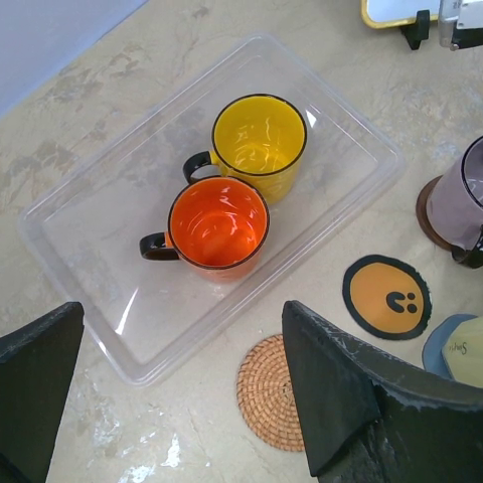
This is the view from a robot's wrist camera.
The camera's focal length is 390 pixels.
Input: Which of the yellow cup at pixel [260, 133] and the bare woven coaster at pixel [264, 387] sits nearer to my fingertips?
Output: The bare woven coaster
Input: In this picture, how far from the camera is the red-orange cup at pixel [219, 216]? (Unit: m)
Output: 0.417 m
Input: Is the gripper going to be short of the dark brown coaster at pixel [421, 206] even after moving 0.12 m in the direction it points? Reply YES or NO.
Output: YES
Input: Side of the red-orange cup at pixel [219, 216] with respect to the end effector: left or right?
Output: Right
Input: How far should the hand move laterally to line up with the dark brown coaster at pixel [421, 206]? (Unit: m)
Output: 0.241 m right
